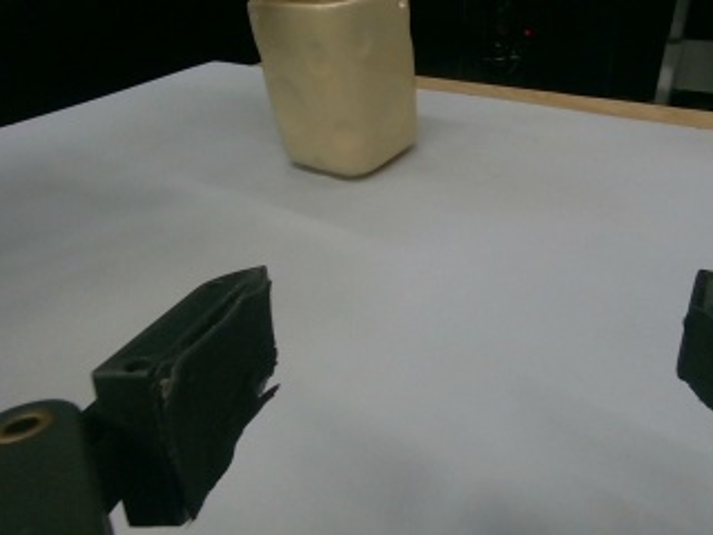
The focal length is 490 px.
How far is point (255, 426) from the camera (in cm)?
18.1
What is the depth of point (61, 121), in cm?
49.4
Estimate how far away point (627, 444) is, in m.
0.17
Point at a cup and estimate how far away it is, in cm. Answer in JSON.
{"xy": [335, 85], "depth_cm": 29.4}
